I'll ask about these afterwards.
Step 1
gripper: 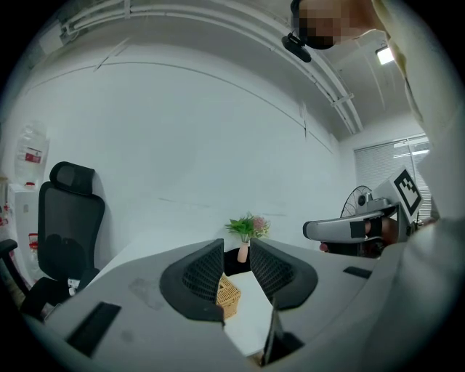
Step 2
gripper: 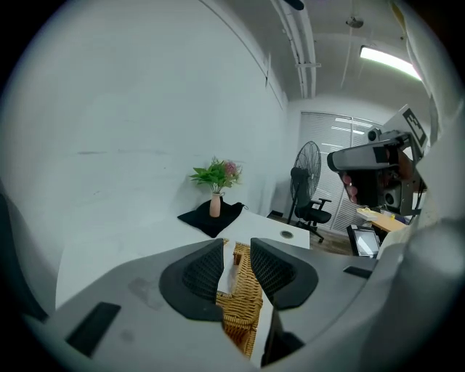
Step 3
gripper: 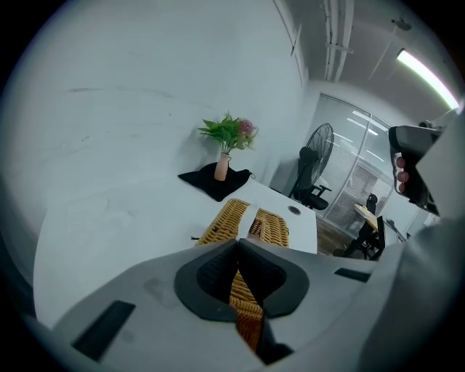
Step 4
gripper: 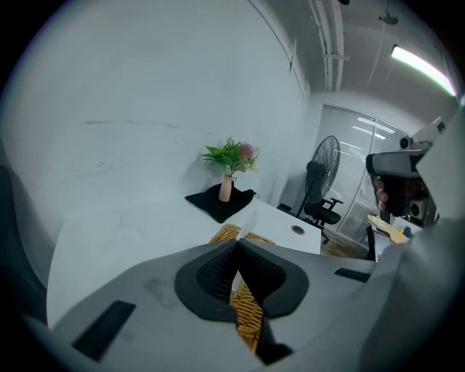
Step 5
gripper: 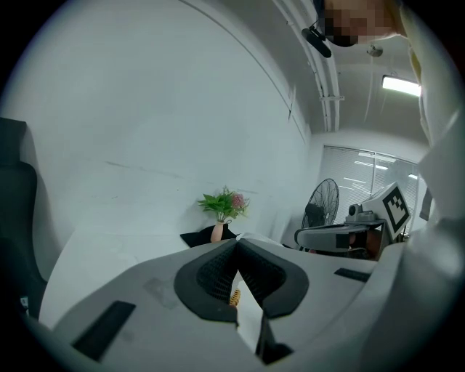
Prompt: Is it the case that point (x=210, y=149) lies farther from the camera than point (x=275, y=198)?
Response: No

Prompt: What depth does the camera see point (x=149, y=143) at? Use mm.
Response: 362 mm

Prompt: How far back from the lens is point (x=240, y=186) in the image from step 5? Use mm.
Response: 779 mm

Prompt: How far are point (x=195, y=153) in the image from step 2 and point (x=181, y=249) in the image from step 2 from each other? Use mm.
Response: 523 mm

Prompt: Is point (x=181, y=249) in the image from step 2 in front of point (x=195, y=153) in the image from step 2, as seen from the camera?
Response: Yes

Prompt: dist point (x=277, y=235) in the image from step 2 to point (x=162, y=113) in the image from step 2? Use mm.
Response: 714 mm

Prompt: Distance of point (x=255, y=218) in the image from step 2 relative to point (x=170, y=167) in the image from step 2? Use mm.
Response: 512 mm

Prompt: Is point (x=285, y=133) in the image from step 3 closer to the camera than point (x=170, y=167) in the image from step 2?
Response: No

